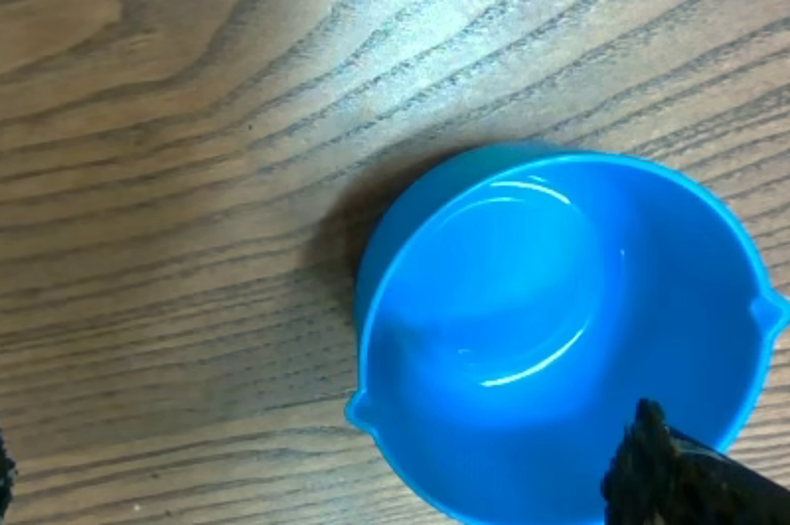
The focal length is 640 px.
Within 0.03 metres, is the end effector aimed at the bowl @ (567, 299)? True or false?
false
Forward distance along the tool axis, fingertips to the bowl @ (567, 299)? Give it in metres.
0.082
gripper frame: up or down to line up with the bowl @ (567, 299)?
down
